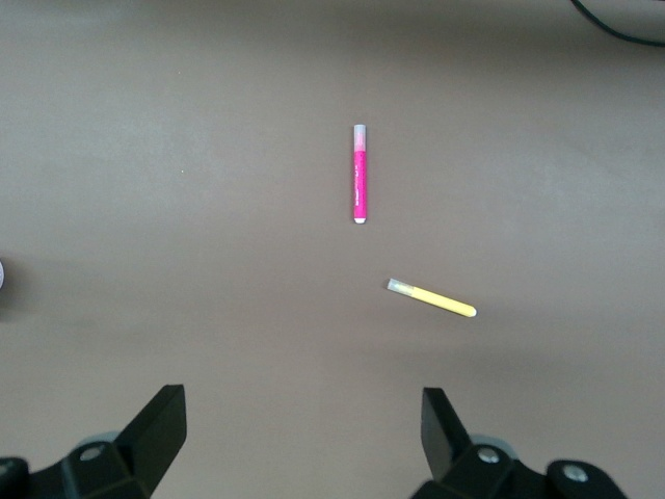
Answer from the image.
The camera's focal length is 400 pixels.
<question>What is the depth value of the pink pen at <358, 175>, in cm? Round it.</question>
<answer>55 cm.</answer>
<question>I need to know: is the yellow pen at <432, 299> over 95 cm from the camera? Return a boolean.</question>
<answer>False</answer>
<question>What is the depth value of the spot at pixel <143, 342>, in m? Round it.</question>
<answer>0.57 m.</answer>
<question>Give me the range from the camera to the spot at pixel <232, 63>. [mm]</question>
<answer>540 mm.</answer>
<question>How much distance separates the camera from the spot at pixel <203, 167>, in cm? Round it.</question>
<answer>55 cm.</answer>
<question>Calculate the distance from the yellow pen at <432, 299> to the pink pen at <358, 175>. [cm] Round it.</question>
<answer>20 cm.</answer>
